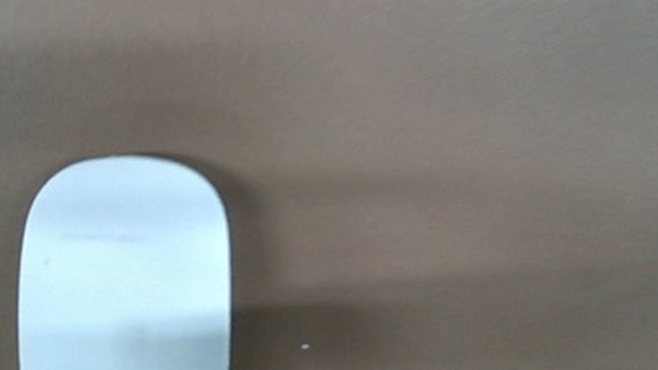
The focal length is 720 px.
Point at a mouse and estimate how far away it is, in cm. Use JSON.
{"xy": [126, 243], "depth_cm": 19.7}
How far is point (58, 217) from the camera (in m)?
0.199
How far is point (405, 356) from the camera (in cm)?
21.5
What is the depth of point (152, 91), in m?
0.201
